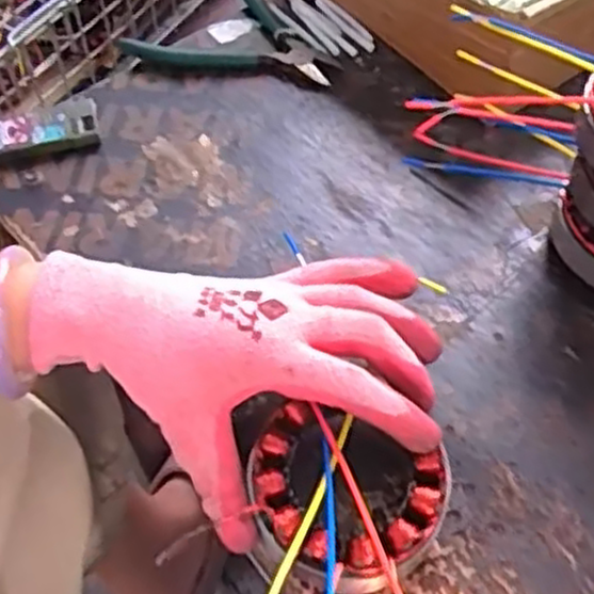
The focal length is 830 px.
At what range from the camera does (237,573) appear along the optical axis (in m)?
0.783

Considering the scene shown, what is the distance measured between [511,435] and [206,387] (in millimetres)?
156

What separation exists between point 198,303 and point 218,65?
24.5 cm

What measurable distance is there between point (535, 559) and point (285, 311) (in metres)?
0.159

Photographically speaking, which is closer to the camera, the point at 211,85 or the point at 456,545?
the point at 456,545

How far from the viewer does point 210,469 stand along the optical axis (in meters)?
0.374

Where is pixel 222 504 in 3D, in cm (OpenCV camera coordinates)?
(-3.2, 8.8, 37.3)

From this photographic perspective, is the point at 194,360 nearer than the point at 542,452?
Yes

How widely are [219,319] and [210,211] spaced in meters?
0.143

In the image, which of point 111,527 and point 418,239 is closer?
point 418,239

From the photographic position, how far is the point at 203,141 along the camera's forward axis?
0.525 metres

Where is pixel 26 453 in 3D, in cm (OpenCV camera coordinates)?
(-14.3, 8.1, 45.6)

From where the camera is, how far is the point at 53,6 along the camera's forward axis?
102.5 cm

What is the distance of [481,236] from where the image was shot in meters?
0.487

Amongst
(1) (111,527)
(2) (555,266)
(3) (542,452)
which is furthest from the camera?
(1) (111,527)

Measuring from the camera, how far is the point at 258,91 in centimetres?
54.8

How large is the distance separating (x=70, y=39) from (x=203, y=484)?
89.5 centimetres

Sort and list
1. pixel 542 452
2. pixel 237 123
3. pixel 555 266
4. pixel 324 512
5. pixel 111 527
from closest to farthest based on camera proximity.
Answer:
pixel 324 512
pixel 542 452
pixel 555 266
pixel 237 123
pixel 111 527

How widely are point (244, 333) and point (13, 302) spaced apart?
10.3 cm

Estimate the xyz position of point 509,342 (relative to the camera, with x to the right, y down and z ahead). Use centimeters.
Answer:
(11.5, 2.3, 45.1)

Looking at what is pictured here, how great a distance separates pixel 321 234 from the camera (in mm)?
489

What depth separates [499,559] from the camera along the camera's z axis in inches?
15.36

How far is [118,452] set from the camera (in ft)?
1.965
